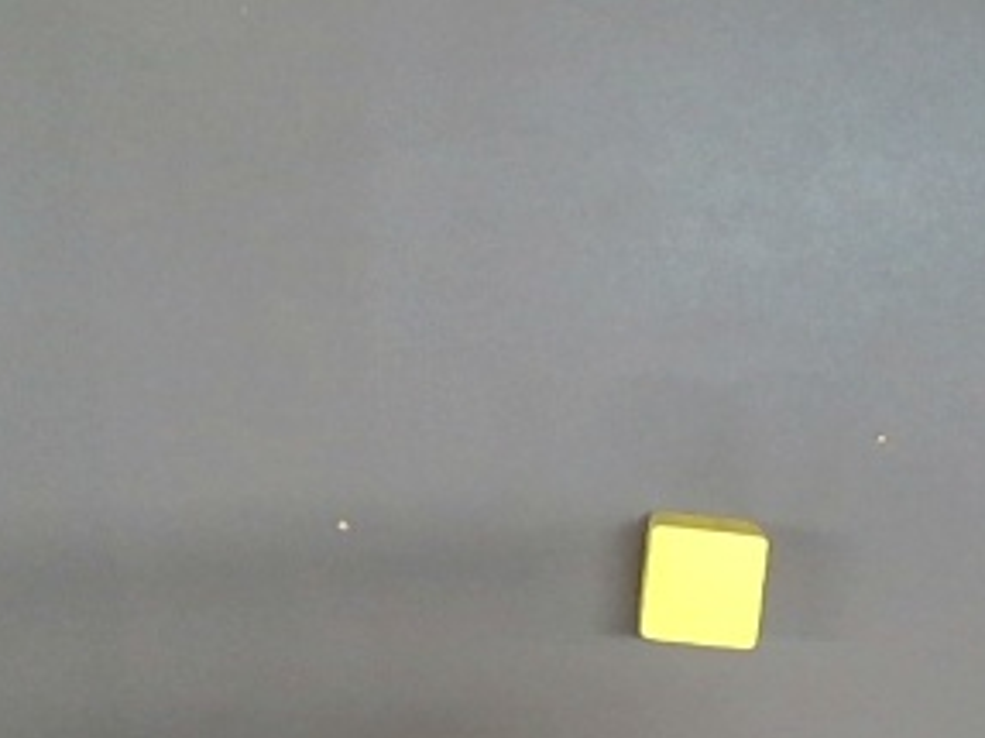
[INFO] pixel of the block: (701, 578)
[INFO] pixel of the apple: Apple not found.
